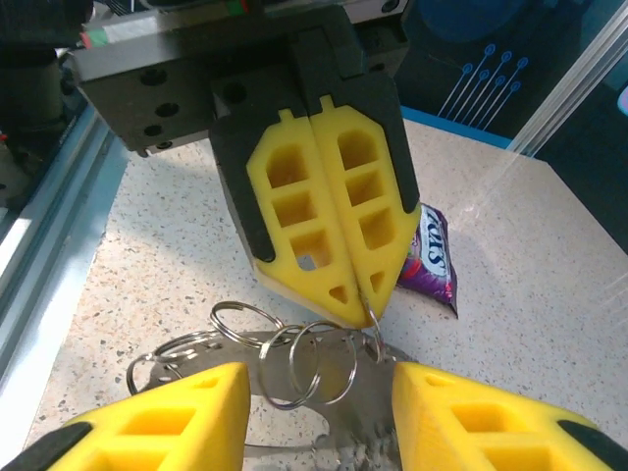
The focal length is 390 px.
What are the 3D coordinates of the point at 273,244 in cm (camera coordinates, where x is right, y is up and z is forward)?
(-1.1, -0.1, 10.1)

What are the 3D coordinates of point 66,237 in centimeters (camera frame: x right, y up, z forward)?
(-18.6, 0.1, 28.5)

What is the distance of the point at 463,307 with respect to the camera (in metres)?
0.371

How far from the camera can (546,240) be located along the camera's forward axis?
1.721 feet

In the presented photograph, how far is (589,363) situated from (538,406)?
400 millimetres

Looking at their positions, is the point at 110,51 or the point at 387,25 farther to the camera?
the point at 387,25

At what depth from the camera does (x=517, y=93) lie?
716mm

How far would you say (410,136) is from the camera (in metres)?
0.602

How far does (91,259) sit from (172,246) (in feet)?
0.183

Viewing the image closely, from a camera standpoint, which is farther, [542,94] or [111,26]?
[542,94]

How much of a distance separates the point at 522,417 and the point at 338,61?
0.298 ft

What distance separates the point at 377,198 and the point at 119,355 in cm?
20.2

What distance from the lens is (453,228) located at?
1.517ft

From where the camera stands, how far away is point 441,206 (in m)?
0.487

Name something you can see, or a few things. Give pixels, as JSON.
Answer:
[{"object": "keyring", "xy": [304, 363]}]

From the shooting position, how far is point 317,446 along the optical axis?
23.5 cm

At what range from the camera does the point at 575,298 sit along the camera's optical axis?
1.480ft

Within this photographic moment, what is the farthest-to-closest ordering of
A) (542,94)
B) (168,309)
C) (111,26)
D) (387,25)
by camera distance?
(542,94) → (168,309) → (387,25) → (111,26)
